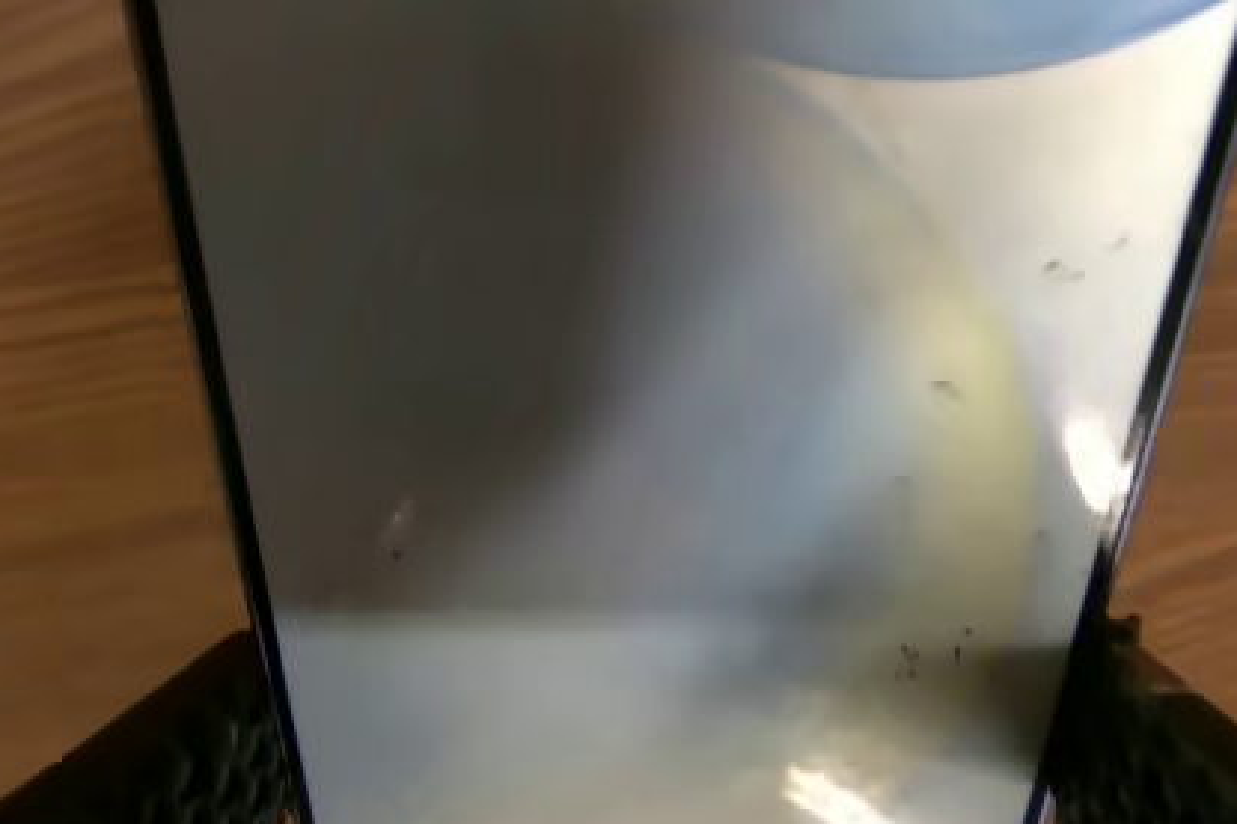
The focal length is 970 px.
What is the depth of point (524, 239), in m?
0.07
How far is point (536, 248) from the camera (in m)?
0.07
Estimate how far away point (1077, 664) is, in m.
0.09
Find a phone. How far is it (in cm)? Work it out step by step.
Pixel: (694, 316)
Endpoints: (200, 345), (1181, 345)
Apparent size = 1181 - 200 = 981 px
Physical size: about 7.6 cm
Distance from the camera = focal length * physical size / apparent size = 970 * 7.6 / 981 = 7.5 cm
